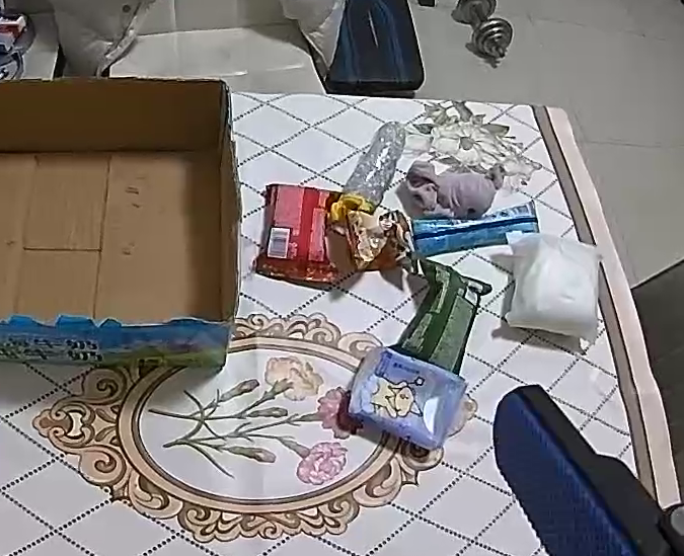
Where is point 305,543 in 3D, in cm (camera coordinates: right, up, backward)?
(-2.5, -23.3, -51.1)

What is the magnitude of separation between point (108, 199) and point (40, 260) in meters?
0.098

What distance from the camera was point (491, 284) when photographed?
2.188 ft

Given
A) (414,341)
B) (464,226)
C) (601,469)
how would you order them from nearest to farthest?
(601,469) < (414,341) < (464,226)

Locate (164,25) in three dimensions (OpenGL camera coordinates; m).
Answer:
(-0.338, 0.492, -1.105)

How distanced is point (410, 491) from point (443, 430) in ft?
0.211

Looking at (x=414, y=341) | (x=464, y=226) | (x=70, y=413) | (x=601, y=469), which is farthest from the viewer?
(x=464, y=226)

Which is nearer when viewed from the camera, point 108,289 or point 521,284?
point 108,289

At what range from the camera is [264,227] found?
63.4cm

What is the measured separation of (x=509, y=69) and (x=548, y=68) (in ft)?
0.566

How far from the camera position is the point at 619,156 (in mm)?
1838

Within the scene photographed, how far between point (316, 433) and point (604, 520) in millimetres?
485

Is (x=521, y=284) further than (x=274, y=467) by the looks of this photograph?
Yes

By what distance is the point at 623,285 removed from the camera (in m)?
0.704

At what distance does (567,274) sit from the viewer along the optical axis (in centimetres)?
62.4

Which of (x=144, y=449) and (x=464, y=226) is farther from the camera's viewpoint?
(x=464, y=226)

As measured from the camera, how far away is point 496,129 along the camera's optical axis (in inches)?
30.32

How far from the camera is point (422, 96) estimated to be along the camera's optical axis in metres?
1.756

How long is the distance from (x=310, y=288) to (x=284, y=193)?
3.96 inches

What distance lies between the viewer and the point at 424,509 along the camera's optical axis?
1.791ft

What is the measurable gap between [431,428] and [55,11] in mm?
1001

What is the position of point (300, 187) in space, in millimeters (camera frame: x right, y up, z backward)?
(-42, 92, -634)

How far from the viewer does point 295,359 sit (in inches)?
22.94
